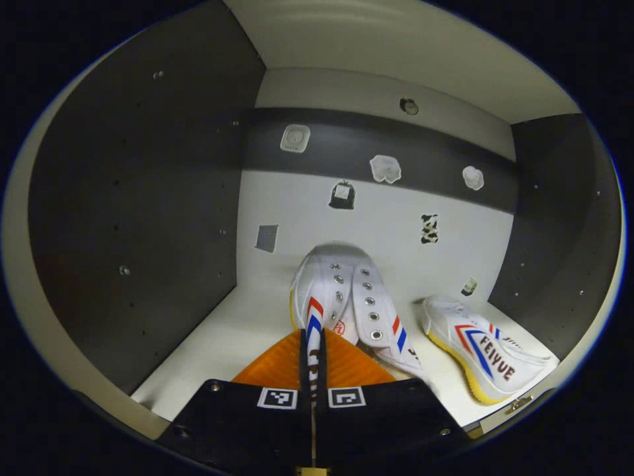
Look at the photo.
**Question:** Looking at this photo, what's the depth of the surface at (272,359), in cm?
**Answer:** approximately 9.1 cm

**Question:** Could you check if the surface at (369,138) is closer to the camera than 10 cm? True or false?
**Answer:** false

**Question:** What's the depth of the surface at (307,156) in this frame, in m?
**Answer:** approximately 0.312 m

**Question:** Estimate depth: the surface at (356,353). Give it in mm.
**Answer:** approximately 100 mm

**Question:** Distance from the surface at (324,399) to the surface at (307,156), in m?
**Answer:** approximately 0.335 m

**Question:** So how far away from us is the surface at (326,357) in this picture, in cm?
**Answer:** approximately 9.6 cm

